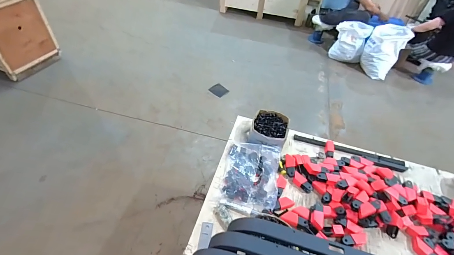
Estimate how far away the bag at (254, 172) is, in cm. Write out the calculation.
Endpoints: (251, 143), (251, 208)
Physical size ≈ 23.8 cm
Apparent size = 208 − 143 = 65 px
Focal length ≈ 240 px
Distance = focal length × physical size / apparent size = 240 × 23.8 / 65 = 87.9 cm
